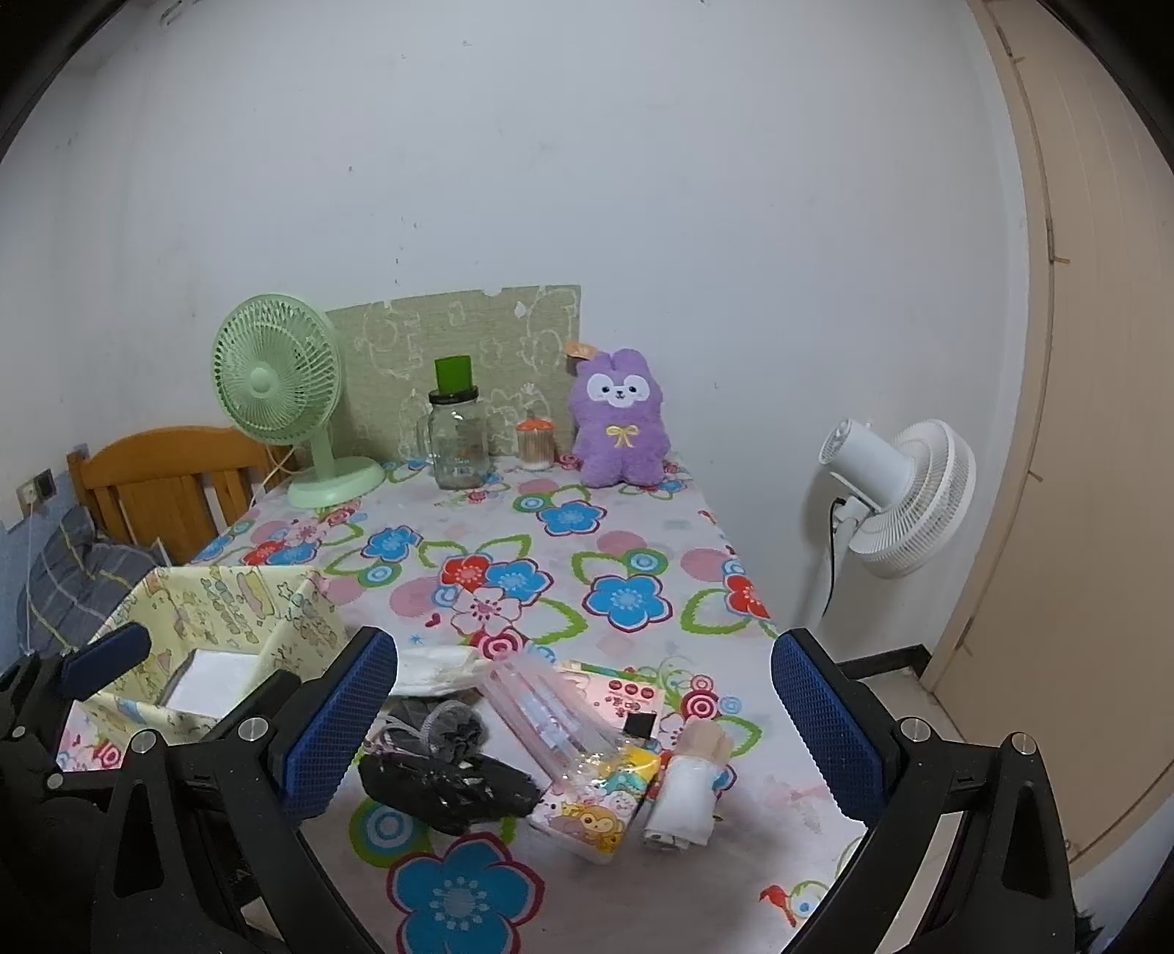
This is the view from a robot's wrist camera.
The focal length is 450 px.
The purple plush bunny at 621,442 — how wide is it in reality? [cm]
12.2 cm

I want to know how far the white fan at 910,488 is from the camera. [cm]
57.8 cm

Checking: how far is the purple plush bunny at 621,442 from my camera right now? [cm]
61.4 cm

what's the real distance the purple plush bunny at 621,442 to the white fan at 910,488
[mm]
470 mm

